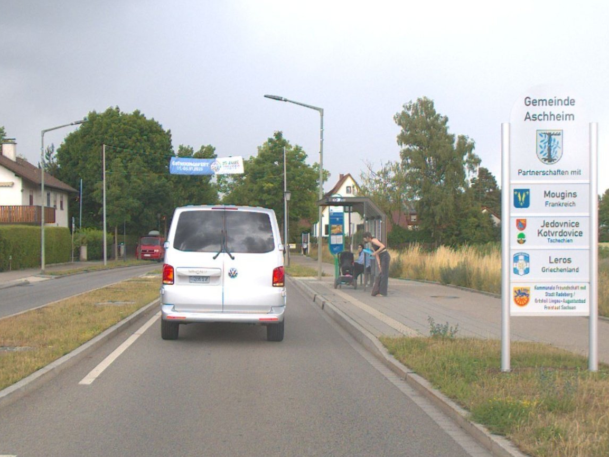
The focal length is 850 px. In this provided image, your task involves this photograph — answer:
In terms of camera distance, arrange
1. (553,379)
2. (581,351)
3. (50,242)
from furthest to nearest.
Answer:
(50,242), (581,351), (553,379)

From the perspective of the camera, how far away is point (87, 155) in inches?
3066

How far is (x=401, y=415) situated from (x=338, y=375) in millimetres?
2326

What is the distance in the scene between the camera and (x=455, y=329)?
45.0ft

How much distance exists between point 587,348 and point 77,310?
10.1 metres

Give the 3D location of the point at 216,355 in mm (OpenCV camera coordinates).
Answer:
(-1171, 1624, 11352)

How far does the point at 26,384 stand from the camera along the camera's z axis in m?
8.22

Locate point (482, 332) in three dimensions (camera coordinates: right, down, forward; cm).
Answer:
(278, 154, 1354)

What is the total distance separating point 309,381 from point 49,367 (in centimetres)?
286

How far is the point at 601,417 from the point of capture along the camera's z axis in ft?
22.3

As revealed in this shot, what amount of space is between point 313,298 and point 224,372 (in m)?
13.6

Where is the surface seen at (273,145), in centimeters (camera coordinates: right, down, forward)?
(-203, -524, 5625)

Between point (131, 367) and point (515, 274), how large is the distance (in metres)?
4.48

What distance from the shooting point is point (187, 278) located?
38.7 feet

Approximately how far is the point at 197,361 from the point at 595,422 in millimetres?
5554

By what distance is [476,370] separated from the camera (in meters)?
8.59

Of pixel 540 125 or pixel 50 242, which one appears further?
pixel 50 242

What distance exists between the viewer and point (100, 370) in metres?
9.64

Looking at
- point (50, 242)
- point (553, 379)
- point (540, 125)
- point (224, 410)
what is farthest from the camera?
point (50, 242)

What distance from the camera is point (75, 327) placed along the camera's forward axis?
13724mm

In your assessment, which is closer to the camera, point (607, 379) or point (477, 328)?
point (607, 379)

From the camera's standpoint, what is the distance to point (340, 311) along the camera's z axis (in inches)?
663

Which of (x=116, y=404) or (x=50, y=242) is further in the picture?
(x=50, y=242)
